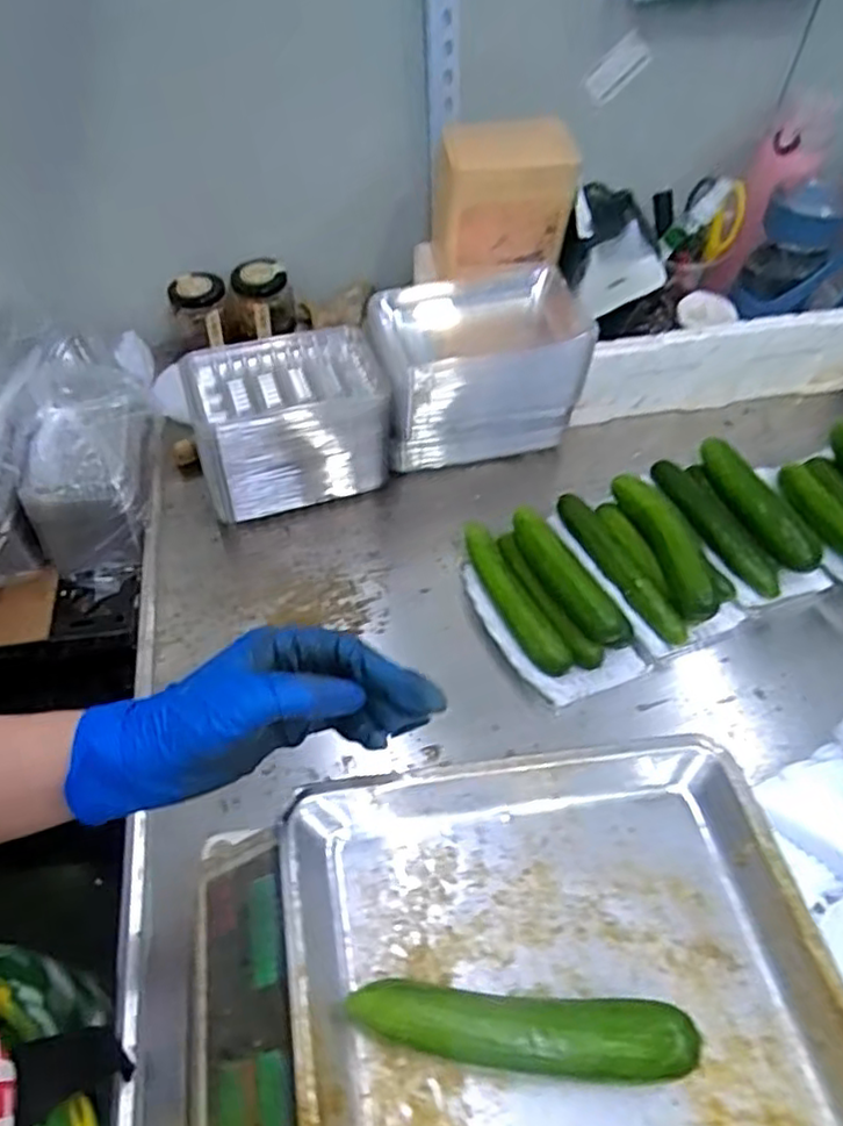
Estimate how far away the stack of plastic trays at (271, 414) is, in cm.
74.2
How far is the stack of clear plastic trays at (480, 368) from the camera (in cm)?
77.5
